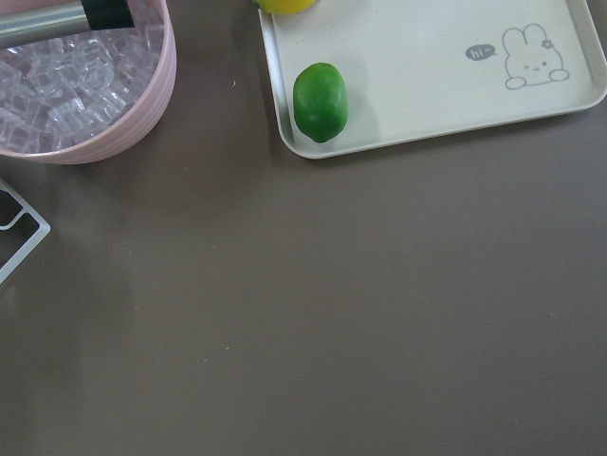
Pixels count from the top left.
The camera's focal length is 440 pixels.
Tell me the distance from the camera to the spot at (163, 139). 43.2 centimeters
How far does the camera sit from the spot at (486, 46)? 42.4 centimeters
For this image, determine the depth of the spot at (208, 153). 42.6 centimeters
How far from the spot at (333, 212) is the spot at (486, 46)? 21.9 centimeters
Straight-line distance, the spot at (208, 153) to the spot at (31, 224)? 18.0 centimeters
